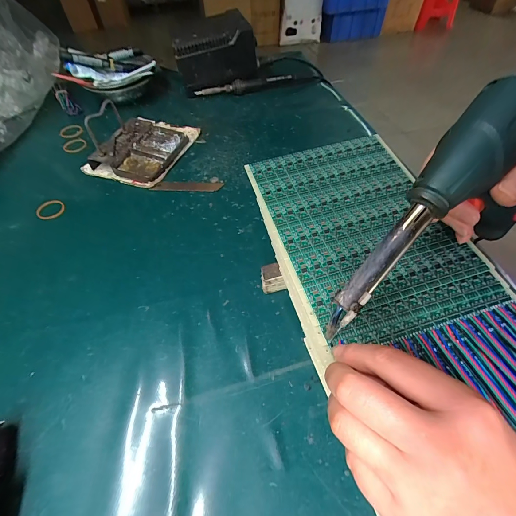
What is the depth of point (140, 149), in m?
0.390
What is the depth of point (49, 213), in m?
0.369
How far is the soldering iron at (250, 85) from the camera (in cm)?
52.9
